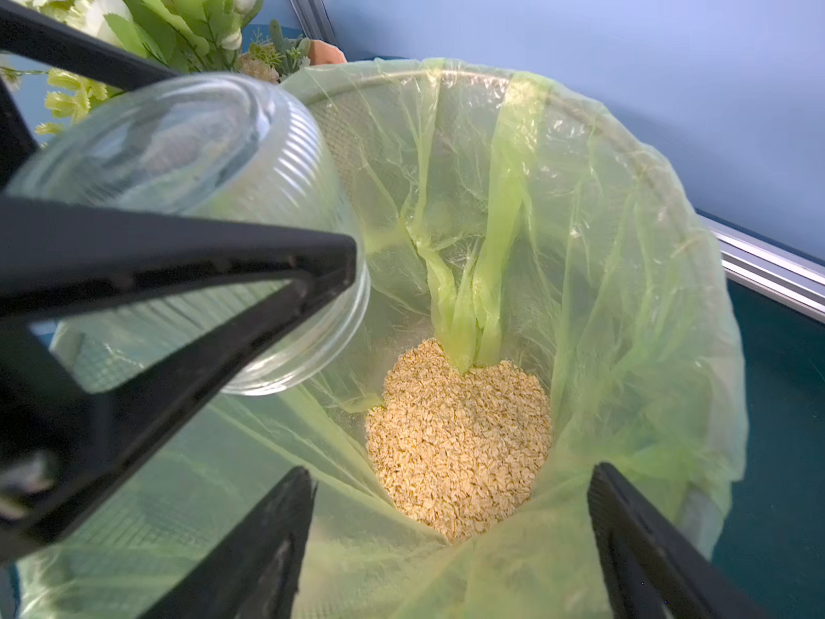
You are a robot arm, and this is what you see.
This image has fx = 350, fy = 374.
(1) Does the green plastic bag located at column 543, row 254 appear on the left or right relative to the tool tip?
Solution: The answer is right.
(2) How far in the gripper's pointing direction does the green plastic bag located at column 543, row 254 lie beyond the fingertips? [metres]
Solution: 0.161 metres in the pointing direction.
